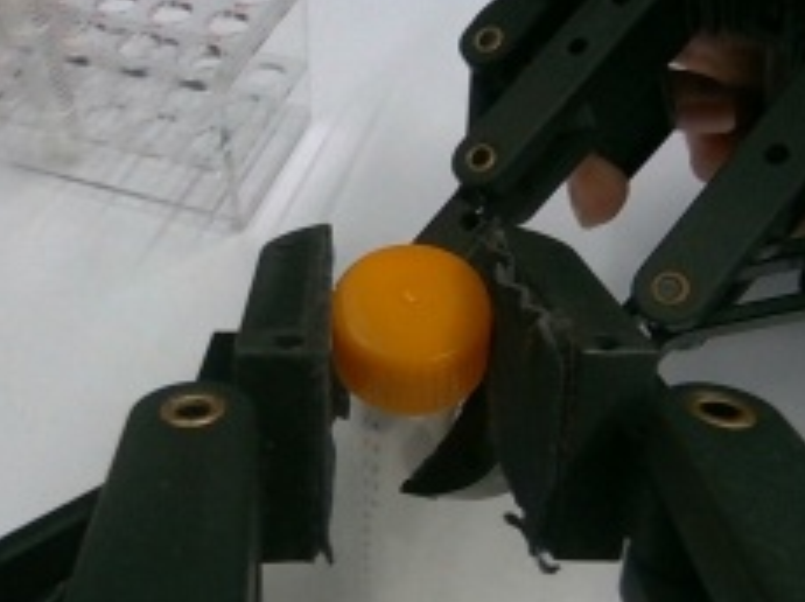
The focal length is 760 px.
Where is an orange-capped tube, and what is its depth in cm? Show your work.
Pixel: (414, 316)
Opposite edges: (413, 246), (413, 414)
Size in the image = 414 − 246 = 168 px
Physical size ≈ 2.1 cm
Depth = focal length × physical size ÷ size in the image = 760 × 2.1 ÷ 168 = 9.5 cm
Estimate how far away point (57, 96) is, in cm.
30.6
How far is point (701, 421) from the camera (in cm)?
6.8
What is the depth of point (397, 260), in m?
0.10
